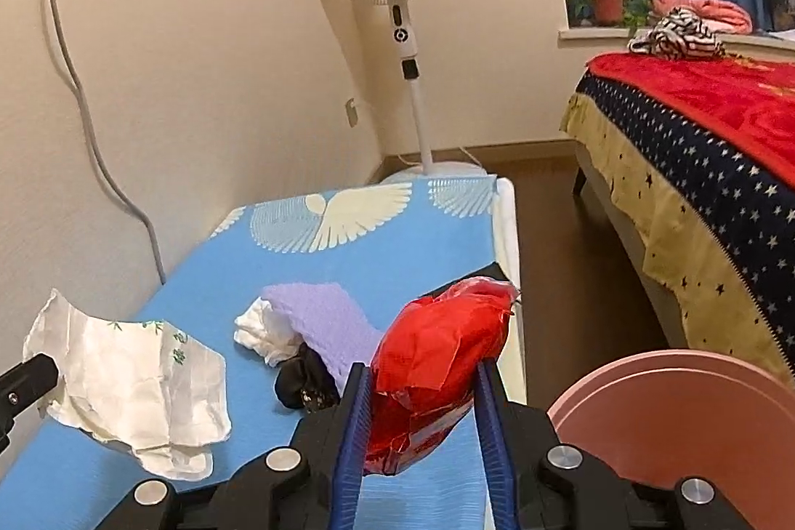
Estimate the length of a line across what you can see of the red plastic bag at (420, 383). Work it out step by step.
True size: about 6.8 cm
Edges: (371, 473), (479, 277)
Size in the image = sqrt((479 - 371)^2 + (473 - 277)^2) = 224 px
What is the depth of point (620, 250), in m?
1.11
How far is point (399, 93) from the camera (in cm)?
160.5
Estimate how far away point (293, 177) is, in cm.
100.1
